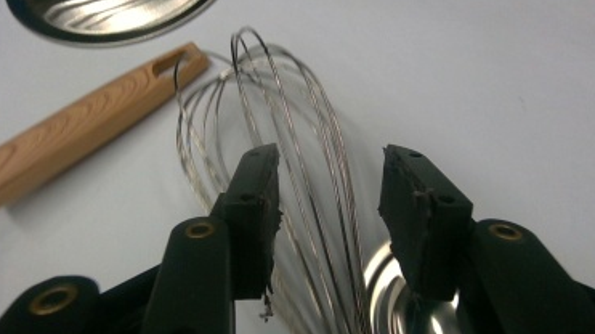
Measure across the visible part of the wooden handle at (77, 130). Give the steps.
Actual size ≈ 2.2 cm
Endpoints: (64, 108), (90, 152)
Size in the image = √((90 - 64)² + (152 - 108)²) = 51 px
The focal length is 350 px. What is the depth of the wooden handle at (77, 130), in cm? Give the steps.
Distance = focal length · actual size / size in the image = 350 · 2.2 / 51 = 15.1 cm
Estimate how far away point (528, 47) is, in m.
0.194
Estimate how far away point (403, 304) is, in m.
0.132
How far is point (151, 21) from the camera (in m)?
0.204
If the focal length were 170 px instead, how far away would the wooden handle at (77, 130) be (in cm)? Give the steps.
Distance = focal length · actual size / size in the image = 170 · 2.2 / 51 = 7.3 cm
